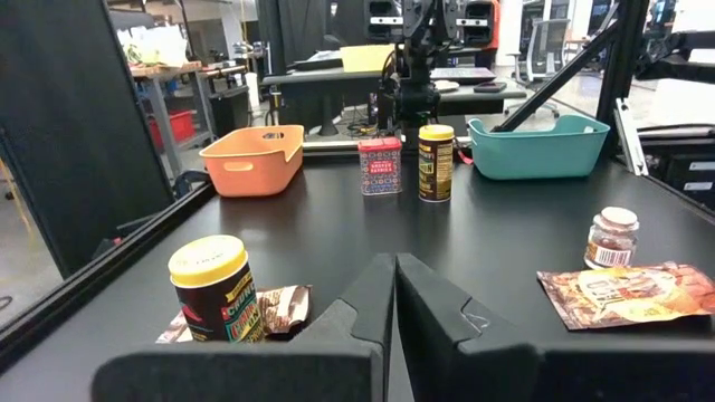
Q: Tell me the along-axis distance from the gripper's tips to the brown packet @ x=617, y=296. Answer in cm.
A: 17.6
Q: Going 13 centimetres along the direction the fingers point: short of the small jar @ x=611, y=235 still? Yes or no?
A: Yes.
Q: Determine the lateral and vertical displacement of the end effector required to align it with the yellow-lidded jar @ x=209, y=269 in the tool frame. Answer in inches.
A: left by 4.2, down by 2.4
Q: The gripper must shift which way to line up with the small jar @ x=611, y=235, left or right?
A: right
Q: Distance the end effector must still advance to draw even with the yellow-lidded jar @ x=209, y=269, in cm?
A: 10.3
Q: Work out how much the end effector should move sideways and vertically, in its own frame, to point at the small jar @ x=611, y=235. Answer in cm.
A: right by 23.2, down by 9.1
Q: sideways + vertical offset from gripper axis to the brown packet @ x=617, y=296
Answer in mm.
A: right by 217, down by 130
